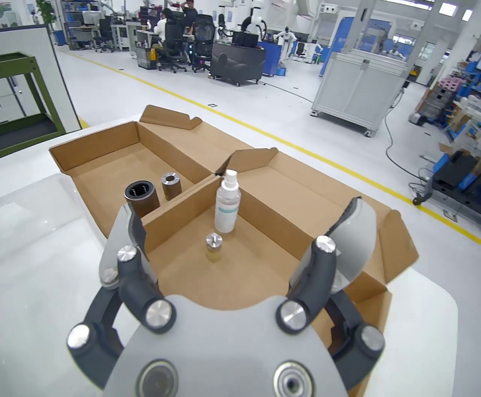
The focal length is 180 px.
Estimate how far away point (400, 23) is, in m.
2.306
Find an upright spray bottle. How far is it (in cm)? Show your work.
Position in the image: (226, 205)
Opposite edges: (215, 199), (239, 204)
Apparent size = √((239 − 215)² + (204 − 199)²) = 25 px
Physical size ≈ 3.9 cm
Distance = focal length × physical size ÷ apparent size = 180 × 3.9 ÷ 25 = 28.1 cm
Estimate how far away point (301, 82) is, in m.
4.704
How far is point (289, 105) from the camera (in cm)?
304.3
